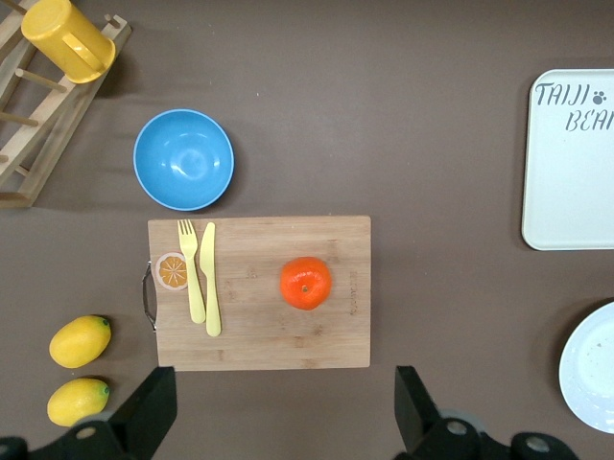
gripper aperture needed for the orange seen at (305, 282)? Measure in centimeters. 7.0
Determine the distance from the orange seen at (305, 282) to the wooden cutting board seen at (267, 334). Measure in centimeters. 12.9
